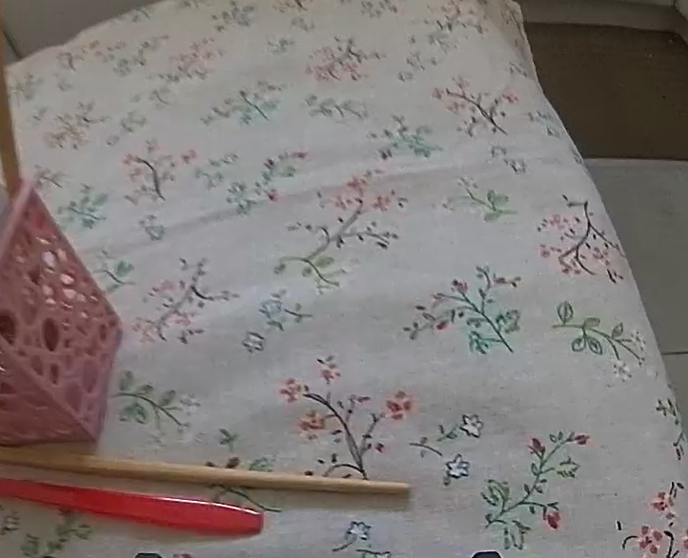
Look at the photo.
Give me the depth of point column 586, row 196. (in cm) 29.7cm.
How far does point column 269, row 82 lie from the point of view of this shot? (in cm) 39.4cm.
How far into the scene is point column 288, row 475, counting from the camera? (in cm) 22.1cm.
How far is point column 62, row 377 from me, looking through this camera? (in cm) 22.2cm.
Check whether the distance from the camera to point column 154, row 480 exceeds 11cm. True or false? True.
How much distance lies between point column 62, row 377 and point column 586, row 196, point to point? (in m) 0.272m.
